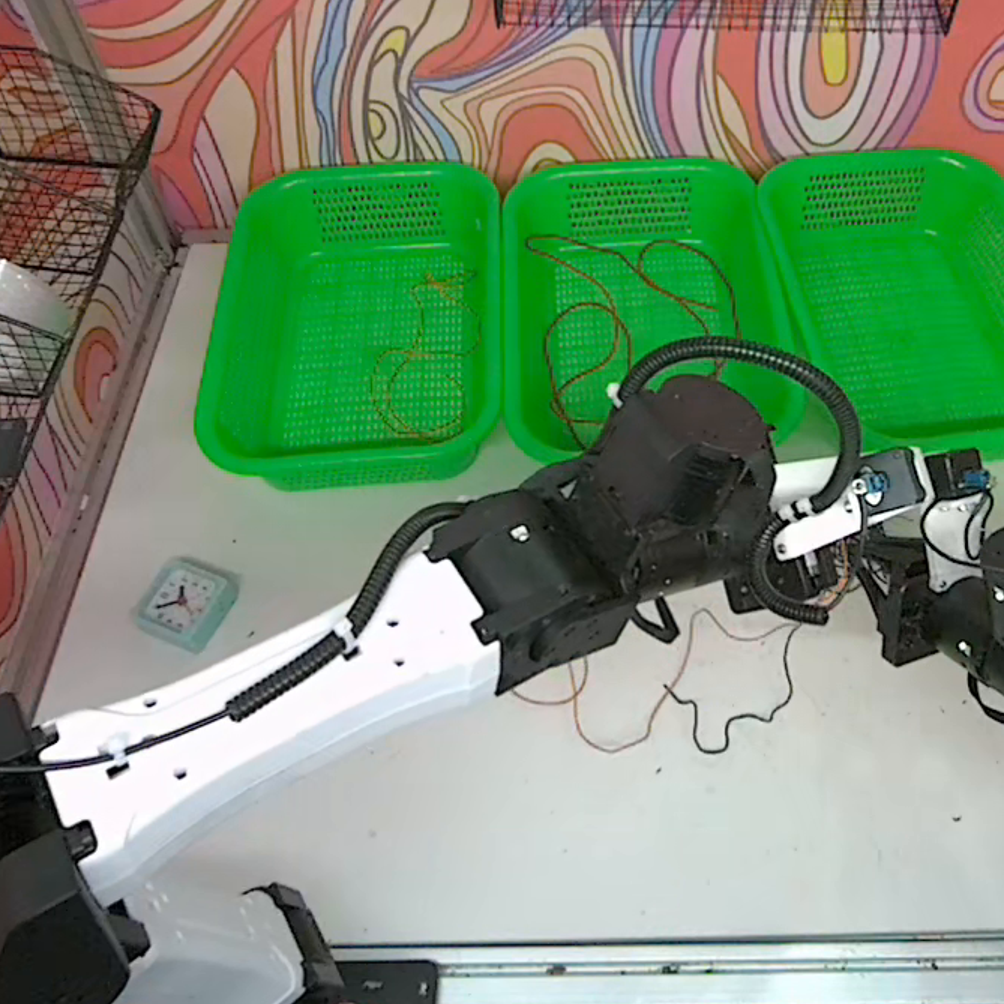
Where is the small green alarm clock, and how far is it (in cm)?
(188, 602), 91.9 cm
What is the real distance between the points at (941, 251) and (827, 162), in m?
0.164
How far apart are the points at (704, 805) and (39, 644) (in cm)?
58.5
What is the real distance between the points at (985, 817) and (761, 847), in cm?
17.3
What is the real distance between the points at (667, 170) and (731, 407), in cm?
67.2
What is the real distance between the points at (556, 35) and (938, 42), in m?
0.387
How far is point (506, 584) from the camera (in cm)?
50.2
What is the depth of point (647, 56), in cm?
111.9
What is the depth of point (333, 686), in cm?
45.7
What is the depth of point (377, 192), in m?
1.174
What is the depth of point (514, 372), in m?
0.995
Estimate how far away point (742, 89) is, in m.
1.156
